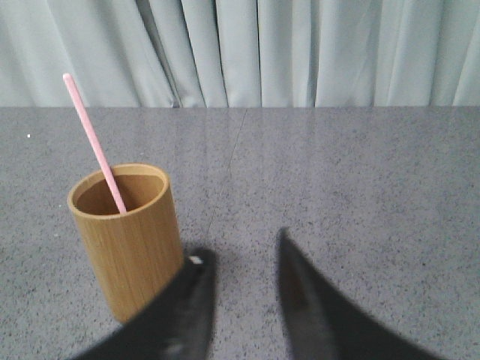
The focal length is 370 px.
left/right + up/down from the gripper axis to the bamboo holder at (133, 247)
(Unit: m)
To line the gripper up with the bamboo holder at (133, 247) in its own frame, it should move 0.087 metres to the left and 0.089 metres down.

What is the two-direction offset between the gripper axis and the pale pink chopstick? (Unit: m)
0.148 metres to the left and 0.032 metres up should do it.

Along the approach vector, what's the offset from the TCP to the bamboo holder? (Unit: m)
I'd say 0.156 metres.

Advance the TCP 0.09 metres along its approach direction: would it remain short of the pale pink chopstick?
Yes

